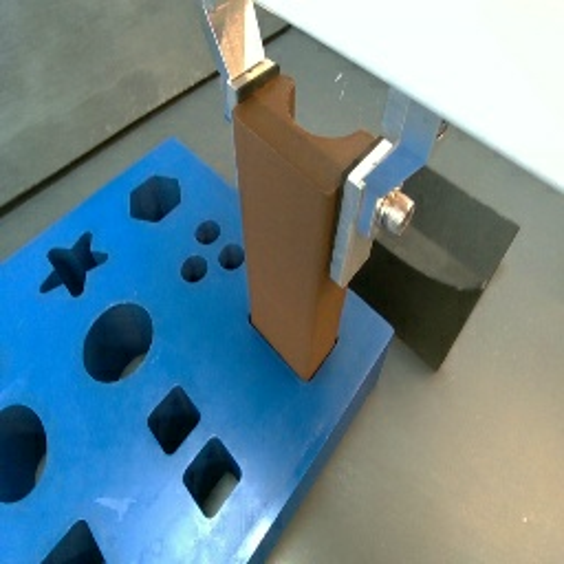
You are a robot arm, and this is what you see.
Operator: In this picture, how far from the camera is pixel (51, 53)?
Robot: 35.7 cm
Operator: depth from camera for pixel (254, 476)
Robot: 17.0 cm
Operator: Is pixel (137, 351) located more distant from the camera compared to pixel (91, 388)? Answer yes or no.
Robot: yes
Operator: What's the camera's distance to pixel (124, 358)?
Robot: 25.0 cm
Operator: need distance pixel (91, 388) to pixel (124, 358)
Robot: 5.5 cm
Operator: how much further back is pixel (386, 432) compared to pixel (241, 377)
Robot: 3.3 cm
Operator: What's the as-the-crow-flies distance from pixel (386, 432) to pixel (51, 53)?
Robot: 42.0 cm
